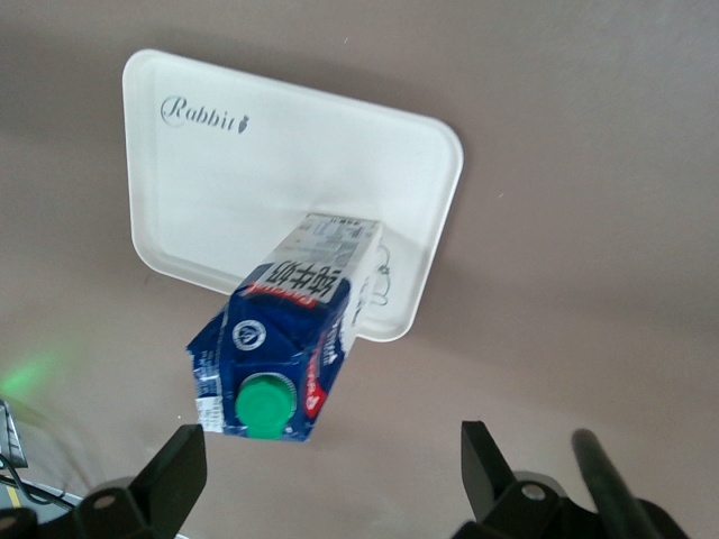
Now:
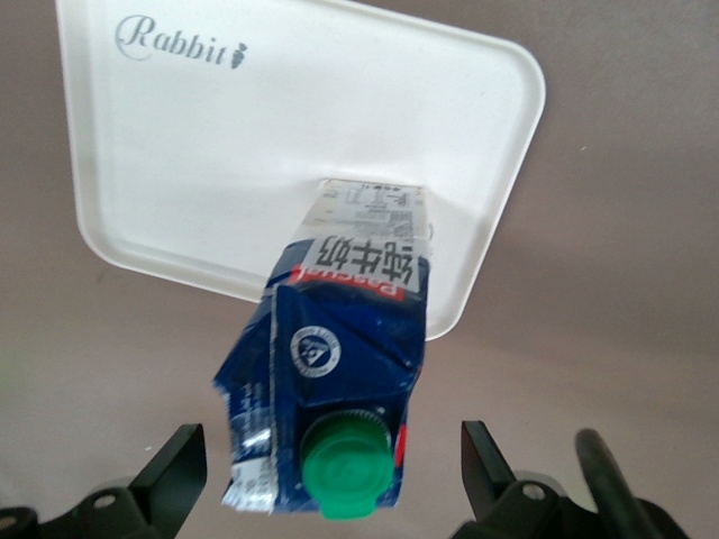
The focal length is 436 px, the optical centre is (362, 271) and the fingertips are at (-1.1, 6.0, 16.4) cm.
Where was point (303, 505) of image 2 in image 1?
[242, 431]
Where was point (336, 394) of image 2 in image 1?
[260, 362]
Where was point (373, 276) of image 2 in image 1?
[299, 291]
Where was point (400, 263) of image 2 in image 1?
[325, 282]
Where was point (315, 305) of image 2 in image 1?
[253, 308]
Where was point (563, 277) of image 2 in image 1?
[495, 296]
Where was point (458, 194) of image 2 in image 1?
[406, 228]
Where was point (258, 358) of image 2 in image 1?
[213, 336]
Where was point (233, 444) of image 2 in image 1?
[196, 386]
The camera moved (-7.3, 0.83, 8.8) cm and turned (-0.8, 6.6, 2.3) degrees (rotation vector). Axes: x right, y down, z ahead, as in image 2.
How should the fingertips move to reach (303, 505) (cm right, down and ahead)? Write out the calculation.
Same point in image 1: (242, 431)
Lens distortion: small
With the camera's turn undone = (242, 431) rotated by (0.8, -6.6, -2.3) degrees = (194, 436)
Disparity in x = 194 - 303 = -109 px
Pixels from centre = 194 - 362 = -168 px
Depth = (focal length · move right - pixels from centre · move ahead) / disparity = (436 · (-7.3) - (-168) · 8.8) / (-109) = (-3182.8 - (-1478.4)) / (-109) = -1704.4 / (-109) = 15.6 cm
Right of the camera = (x - centre x) · depth / focal length = (303 - 362) · 15.6 / 436 = -2.1 cm
Down from the camera = (y - centre y) · depth / focal length = (505 - 271) · 15.6 / 436 = 8.4 cm
From the fingertips = (right, down, depth) - fingertips = (-2.1, 8.4, 15.6) - (-1.1, 6.0, 16.4) = (-1.0, 2.4, -0.8) cm
Between the fingers? no
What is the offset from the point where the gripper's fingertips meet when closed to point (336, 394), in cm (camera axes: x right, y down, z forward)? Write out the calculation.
Same point in image 1: (260, 362)
Lens distortion: small
With the camera's turn undone = (260, 362) rotated by (0.8, -6.6, -2.3) degrees = (210, 364)
Disparity in x = 210 - 336 = -126 px
Pixels from centre = 210 - 362 = -152 px
Depth = (focal length · move right - pixels from centre · move ahead) / disparity = (436 · (-7.3) - (-152) · 8.8) / (-126) = (-3182.8 - (-1337.6)) / (-126) = -1845.2 / (-126) = 14.6 cm
Right of the camera = (x - centre x) · depth / focal length = (336 - 362) · 14.6 / 436 = -0.9 cm
Down from the camera = (y - centre y) · depth / focal length = (394 - 271) · 14.6 / 436 = 4.1 cm
From the fingertips = (right, down, depth) - fingertips = (-0.9, 4.1, 14.6) - (-1.1, 6.0, 16.4) = (0.2, -1.9, -1.8) cm
Between the fingers? no
